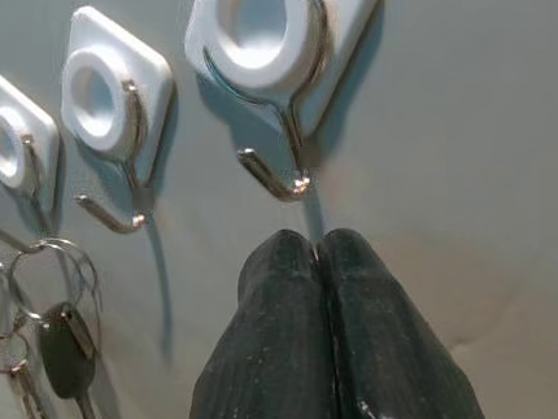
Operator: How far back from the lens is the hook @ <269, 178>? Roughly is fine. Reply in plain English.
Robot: That's 13 centimetres.
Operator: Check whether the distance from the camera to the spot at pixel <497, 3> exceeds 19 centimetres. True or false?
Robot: false
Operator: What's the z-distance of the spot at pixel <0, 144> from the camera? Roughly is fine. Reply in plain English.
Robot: I'd say 20 centimetres.
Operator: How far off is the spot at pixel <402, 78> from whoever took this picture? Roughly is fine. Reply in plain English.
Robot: It's 11 centimetres away.
